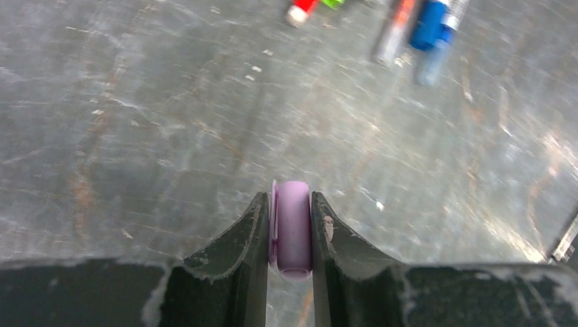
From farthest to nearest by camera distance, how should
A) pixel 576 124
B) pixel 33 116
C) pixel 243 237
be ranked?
1. pixel 576 124
2. pixel 33 116
3. pixel 243 237

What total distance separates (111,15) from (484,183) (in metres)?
0.29

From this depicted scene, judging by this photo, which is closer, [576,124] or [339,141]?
[339,141]

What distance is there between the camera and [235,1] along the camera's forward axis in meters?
0.21

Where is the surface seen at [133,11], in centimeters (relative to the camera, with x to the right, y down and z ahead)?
(-9.6, -9.4, 19.6)

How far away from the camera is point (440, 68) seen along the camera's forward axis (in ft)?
0.77

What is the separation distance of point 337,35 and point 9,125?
21.1cm

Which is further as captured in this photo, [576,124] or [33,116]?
[576,124]

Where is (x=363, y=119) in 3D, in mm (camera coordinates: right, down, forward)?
(54, -32, 229)

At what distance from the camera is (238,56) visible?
209mm

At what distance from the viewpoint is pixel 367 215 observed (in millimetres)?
236

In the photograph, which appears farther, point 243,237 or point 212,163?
point 212,163

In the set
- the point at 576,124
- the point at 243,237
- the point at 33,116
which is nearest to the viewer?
the point at 243,237

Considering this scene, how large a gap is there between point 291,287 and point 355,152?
137mm

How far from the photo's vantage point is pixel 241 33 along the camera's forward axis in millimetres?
209

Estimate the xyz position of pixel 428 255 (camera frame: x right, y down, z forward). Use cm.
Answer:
(11.0, 7.3, 24.9)

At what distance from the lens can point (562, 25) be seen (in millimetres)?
255

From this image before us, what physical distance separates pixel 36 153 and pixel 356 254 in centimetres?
20.4

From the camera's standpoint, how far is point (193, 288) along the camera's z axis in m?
0.03

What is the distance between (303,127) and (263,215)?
117 millimetres

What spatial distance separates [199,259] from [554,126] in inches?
12.26

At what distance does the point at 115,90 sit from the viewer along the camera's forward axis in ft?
0.65

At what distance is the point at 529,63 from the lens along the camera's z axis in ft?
0.83
